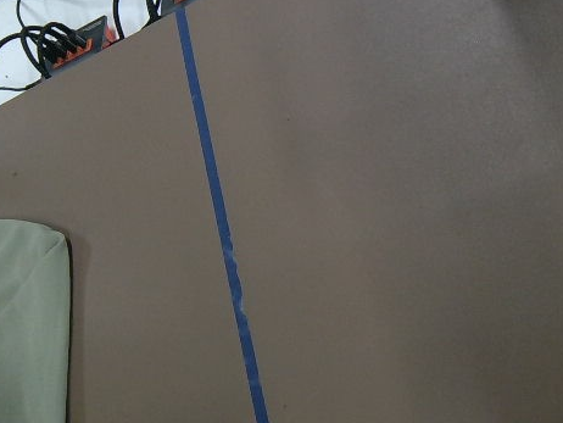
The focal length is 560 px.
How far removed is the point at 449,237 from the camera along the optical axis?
0.372 m

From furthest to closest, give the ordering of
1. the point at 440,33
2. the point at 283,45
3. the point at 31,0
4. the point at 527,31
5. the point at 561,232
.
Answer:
the point at 31,0
the point at 283,45
the point at 440,33
the point at 527,31
the point at 561,232

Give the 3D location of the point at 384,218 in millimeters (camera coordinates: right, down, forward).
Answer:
(73, 5, 393)

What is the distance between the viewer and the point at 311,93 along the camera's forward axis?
0.432m

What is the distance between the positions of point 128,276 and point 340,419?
8.48 inches

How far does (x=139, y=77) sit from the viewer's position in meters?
0.509

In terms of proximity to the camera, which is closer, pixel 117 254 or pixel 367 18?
pixel 367 18

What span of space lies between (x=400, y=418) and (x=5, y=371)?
1.205 ft

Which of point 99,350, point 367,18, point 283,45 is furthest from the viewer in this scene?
point 99,350

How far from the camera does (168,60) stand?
497 mm

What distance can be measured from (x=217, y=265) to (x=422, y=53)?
0.732 ft

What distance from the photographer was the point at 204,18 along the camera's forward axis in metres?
0.486

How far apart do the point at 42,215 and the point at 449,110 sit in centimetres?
38.0

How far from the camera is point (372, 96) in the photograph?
0.409m

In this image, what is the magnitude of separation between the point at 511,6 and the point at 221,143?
239 millimetres

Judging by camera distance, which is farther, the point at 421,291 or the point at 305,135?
the point at 305,135

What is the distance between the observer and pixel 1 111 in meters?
0.583

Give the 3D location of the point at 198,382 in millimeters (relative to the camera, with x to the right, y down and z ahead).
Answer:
(-64, 132, 443)

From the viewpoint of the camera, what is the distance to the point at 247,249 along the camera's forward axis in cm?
43.9

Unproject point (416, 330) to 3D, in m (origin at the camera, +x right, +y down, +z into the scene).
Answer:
(0.090, 0.080, 0.374)

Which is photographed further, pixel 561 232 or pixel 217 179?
pixel 217 179

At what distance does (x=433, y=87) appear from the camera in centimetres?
39.0

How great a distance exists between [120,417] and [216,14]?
34.4 centimetres
